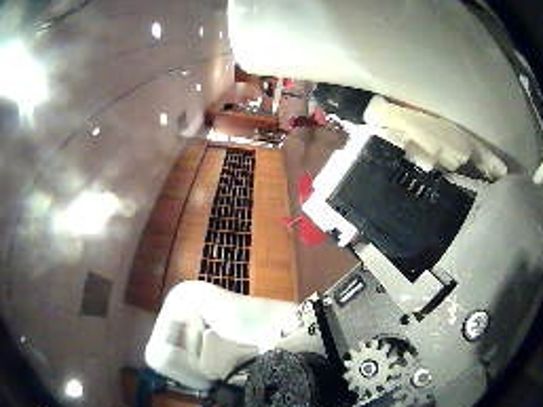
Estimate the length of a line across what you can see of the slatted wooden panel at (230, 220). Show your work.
Physical size ≈ 80.2 cm
Edge pixels: (211, 219), (251, 222)
Size in pixels = sqrt((251 - 211)^2 + (222 - 219)^2) = 40 px
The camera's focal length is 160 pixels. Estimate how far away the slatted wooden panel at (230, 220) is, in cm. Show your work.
Distance = focal length * physical size / size in pixels = 160 * 80.2 / 40 = 320.8 cm
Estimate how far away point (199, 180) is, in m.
3.53
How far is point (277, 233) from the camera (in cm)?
314.1
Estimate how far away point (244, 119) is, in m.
4.62
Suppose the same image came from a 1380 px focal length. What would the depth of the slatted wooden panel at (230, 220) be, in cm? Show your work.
Distance = focal length * physical size / size in pixels = 1380 * 80.2 / 40 = 2766.9 cm
